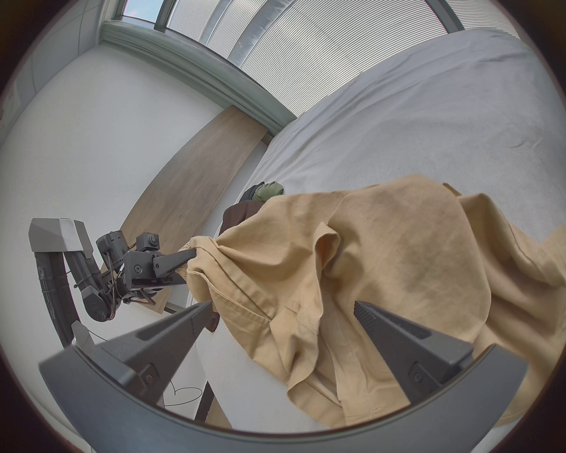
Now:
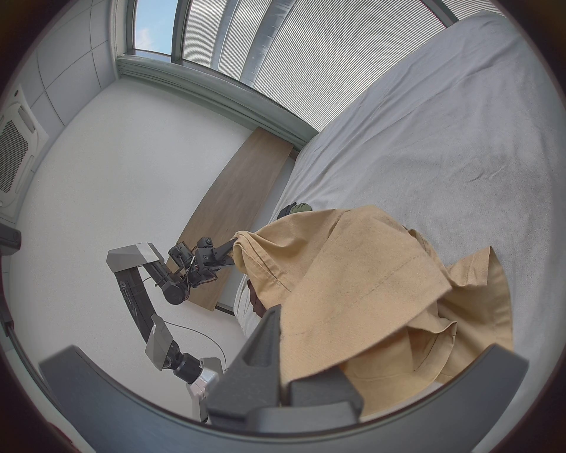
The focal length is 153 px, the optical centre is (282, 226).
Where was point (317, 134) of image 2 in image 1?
[295, 118]
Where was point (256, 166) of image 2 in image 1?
[223, 145]
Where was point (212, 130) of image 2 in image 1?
[181, 103]
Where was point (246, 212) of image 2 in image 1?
[206, 196]
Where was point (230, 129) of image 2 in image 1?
[201, 104]
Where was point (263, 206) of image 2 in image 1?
[227, 191]
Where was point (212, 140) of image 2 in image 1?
[178, 113]
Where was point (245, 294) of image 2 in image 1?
hidden
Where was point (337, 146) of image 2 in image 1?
[320, 123]
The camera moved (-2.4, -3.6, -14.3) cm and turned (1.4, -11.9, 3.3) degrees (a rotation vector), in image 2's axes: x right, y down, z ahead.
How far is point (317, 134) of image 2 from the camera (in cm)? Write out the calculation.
In image 1: (295, 118)
Lens distortion: too large to triangulate
Depth by eye ≈ 117.9 cm
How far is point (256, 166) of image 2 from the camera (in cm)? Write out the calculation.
In image 1: (223, 145)
Lens distortion: too large to triangulate
Depth by eye ≈ 117.4 cm
